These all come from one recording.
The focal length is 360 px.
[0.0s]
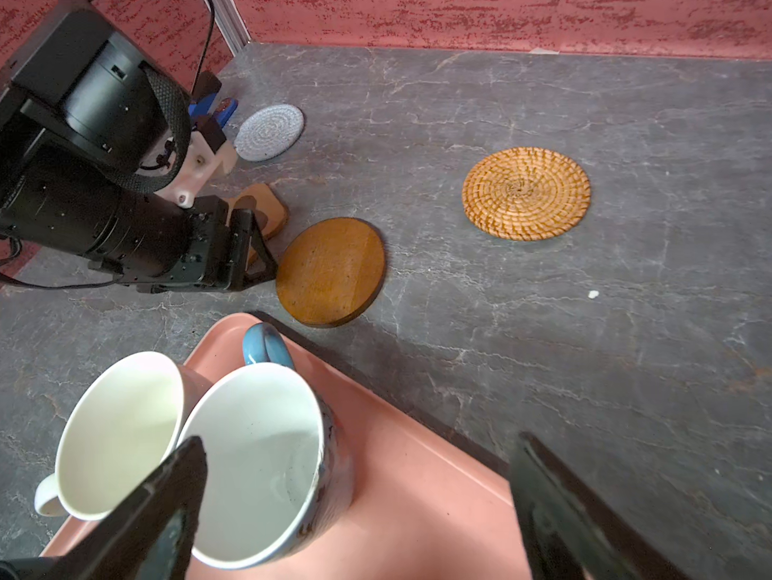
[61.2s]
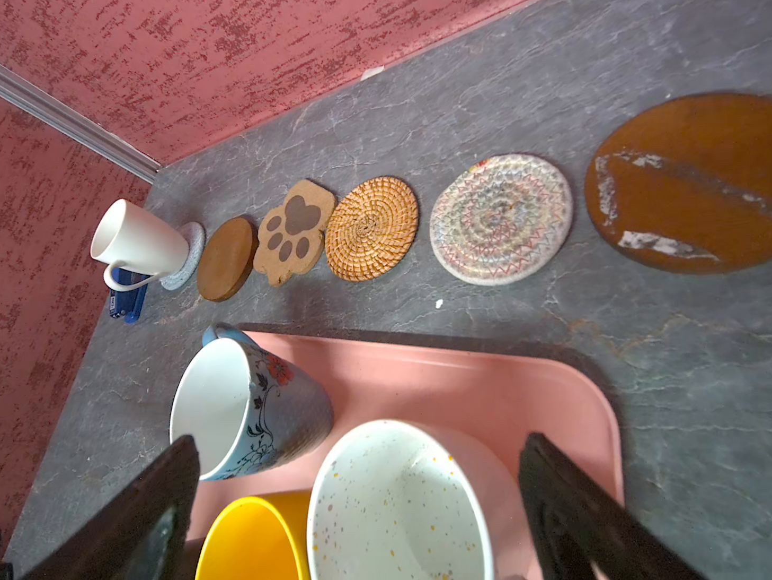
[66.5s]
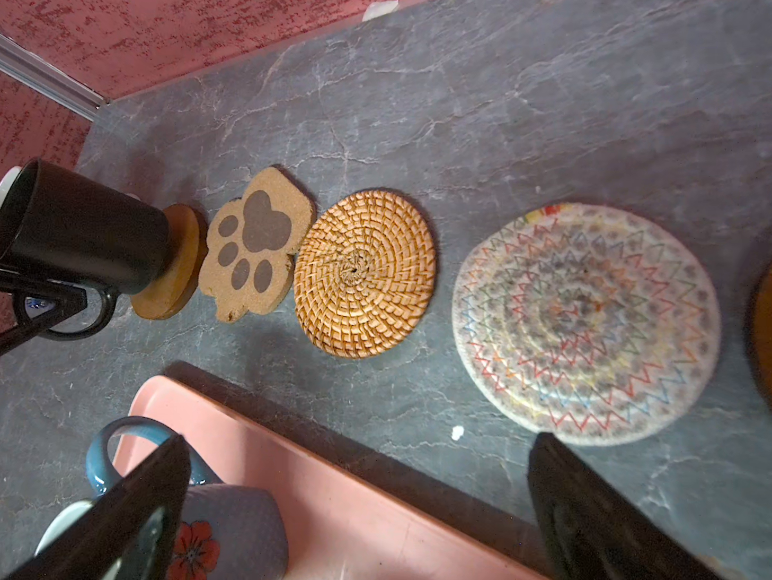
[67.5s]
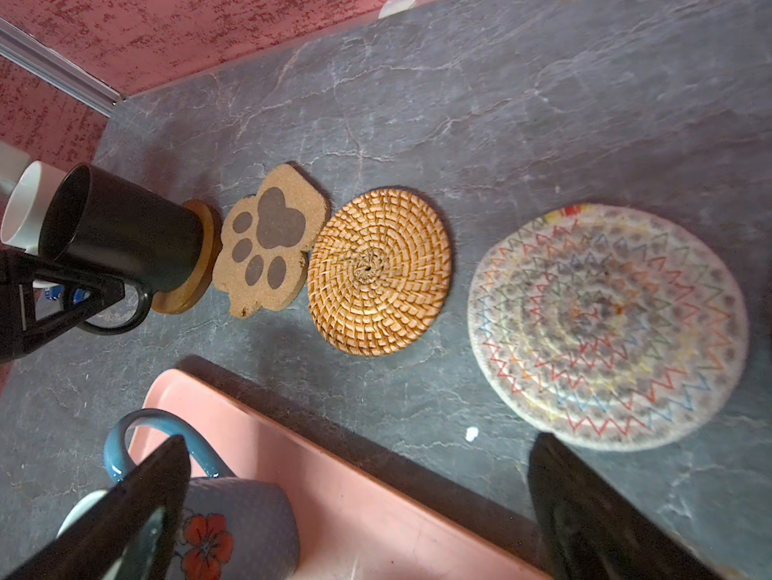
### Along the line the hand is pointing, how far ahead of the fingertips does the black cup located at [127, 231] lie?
~20 cm.

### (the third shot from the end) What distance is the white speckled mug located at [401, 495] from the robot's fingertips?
~17 cm.

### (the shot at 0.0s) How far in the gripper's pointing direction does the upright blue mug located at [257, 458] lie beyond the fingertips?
~10 cm.

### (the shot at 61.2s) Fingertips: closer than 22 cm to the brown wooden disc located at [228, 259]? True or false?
False.

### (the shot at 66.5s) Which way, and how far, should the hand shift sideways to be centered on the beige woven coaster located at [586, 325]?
11 cm right.

